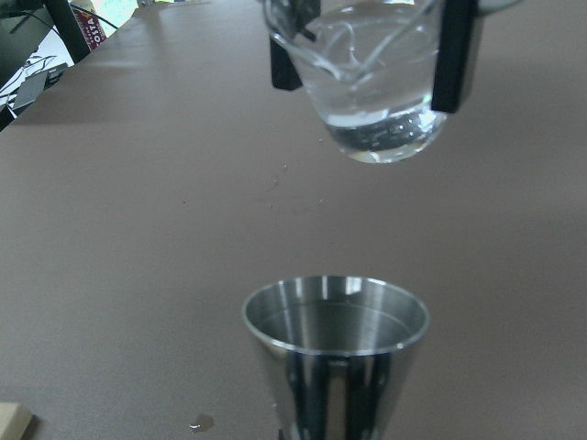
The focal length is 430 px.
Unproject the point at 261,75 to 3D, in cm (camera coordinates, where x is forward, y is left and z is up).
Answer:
(66.1, 5.0, 22.8)

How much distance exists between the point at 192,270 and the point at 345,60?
0.976ft

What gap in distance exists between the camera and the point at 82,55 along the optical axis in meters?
0.86

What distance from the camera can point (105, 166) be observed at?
521 mm

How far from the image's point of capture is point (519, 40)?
637mm

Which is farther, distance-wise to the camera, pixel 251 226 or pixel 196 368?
pixel 251 226

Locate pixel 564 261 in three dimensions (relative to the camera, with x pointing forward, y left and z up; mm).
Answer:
(331, -210, -31)

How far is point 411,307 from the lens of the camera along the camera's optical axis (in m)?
0.11

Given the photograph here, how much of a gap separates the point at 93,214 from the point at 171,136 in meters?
0.16

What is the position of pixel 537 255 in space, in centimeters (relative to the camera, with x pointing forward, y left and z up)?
(33.8, -19.3, -2.6)

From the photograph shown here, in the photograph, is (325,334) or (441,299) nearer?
(325,334)

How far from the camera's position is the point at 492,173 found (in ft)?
1.38

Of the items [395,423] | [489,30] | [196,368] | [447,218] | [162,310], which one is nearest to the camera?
[395,423]

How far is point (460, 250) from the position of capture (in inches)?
13.87

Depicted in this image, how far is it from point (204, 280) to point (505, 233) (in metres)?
0.26

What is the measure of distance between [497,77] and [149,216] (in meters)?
0.47

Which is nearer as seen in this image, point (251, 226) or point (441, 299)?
point (441, 299)

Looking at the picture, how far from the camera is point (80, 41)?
843 mm

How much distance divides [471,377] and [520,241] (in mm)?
135

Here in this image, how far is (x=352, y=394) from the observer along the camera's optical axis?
0.313 ft

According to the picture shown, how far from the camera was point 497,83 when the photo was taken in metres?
0.55

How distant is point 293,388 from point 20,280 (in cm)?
38.7

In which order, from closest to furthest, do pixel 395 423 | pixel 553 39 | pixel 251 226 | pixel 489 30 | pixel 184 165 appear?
pixel 395 423, pixel 251 226, pixel 184 165, pixel 553 39, pixel 489 30
